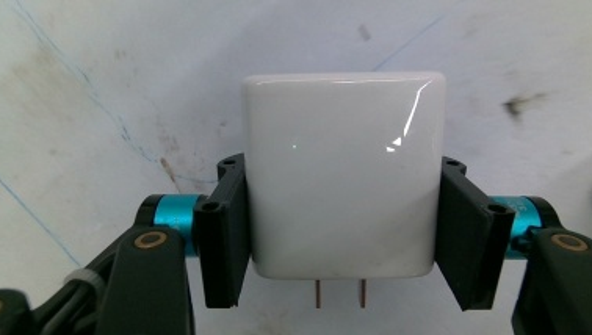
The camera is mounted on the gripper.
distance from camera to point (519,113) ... 12 centimeters
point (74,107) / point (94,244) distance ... 5 centimeters
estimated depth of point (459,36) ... 11 centimeters
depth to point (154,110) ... 13 centimeters
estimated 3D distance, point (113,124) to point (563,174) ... 16 centimeters
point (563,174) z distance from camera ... 12 centimeters
